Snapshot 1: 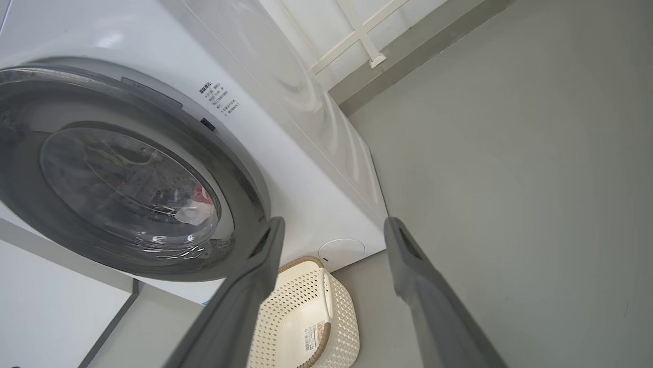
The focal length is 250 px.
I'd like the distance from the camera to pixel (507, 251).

Approx. 47.4 centimeters.

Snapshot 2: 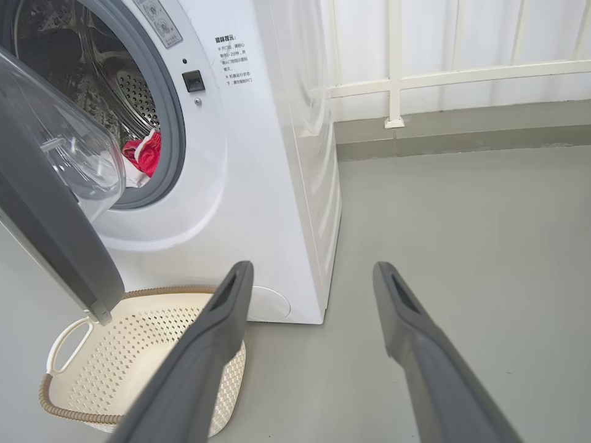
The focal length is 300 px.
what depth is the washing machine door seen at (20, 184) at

Approx. 20.4 centimeters.

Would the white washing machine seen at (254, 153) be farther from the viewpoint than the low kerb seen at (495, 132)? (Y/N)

N.

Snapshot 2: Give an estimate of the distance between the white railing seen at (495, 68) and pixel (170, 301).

Approx. 136.0 centimeters.

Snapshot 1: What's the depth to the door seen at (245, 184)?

Approx. 39.6 centimeters.

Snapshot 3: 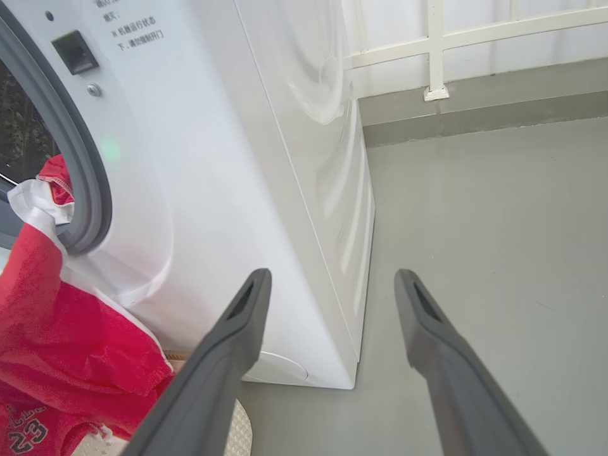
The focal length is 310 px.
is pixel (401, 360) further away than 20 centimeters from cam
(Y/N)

Y.

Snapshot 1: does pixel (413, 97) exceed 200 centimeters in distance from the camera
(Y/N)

N.

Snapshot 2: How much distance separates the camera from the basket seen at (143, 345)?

Approx. 65.0 centimeters.

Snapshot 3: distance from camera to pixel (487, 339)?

Approx. 46.5 centimeters.

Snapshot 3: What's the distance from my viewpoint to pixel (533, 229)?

Approx. 60.9 centimeters.

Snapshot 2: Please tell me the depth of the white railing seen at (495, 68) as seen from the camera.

Approx. 114.6 centimeters.

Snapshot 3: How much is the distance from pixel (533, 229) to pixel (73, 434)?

Approx. 81.1 centimeters.

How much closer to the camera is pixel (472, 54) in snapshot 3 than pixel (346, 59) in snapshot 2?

16.9 centimeters.

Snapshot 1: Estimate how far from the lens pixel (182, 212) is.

Approx. 63.6 centimeters.

